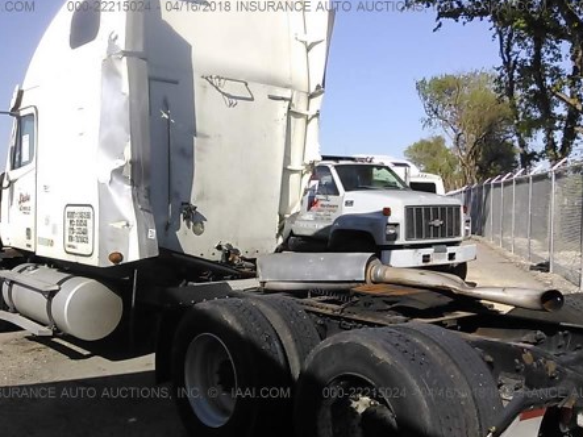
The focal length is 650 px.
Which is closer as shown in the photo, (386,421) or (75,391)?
(386,421)

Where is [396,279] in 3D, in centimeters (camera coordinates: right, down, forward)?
(78, 45, 474)

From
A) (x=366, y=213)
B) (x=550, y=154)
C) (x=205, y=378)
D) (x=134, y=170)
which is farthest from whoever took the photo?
(x=550, y=154)

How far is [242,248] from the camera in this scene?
673cm

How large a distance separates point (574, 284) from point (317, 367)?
9149 mm

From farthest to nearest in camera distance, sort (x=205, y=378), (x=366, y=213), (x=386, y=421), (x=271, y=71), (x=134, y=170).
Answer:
1. (x=366, y=213)
2. (x=271, y=71)
3. (x=134, y=170)
4. (x=205, y=378)
5. (x=386, y=421)

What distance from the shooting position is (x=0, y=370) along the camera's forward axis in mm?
6695

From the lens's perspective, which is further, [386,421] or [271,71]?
[271,71]

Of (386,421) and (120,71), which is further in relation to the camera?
(120,71)

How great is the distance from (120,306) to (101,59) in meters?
2.28

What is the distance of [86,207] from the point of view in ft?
19.8

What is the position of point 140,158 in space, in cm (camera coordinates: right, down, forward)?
(-131, -52, 570)

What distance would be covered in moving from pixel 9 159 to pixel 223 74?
315 centimetres

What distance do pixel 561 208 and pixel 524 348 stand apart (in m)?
9.87

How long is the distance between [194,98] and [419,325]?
11.7 ft

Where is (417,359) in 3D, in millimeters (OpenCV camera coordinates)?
(641, 718, 3246)

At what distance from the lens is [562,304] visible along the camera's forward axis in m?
4.14

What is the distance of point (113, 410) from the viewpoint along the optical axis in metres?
5.43

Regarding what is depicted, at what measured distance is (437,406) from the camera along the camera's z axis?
3065 mm

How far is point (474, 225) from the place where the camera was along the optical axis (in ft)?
87.8

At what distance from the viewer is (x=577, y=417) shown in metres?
3.64

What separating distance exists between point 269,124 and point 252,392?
3.42 m

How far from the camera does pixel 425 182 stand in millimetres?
18153
